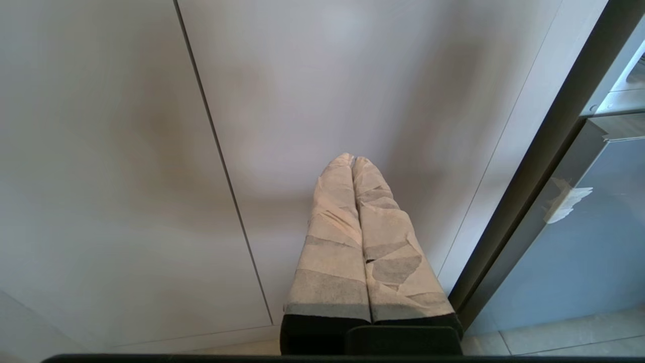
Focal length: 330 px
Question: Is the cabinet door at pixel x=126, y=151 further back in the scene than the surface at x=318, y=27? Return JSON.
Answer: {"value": true}

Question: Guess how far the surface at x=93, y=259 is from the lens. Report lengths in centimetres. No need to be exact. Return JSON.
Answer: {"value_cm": 59}

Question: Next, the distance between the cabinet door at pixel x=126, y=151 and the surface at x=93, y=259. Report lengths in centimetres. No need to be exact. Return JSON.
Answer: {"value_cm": 28}

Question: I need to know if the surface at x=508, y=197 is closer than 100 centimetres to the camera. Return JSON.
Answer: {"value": true}

